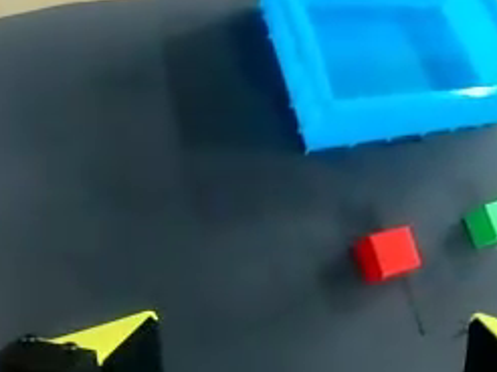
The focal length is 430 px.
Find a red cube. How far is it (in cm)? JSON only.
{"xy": [384, 255], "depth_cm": 27.1}
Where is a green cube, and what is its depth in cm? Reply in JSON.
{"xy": [493, 219], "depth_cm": 30.6}
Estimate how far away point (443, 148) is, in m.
0.359
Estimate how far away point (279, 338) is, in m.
0.255
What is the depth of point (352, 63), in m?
0.370
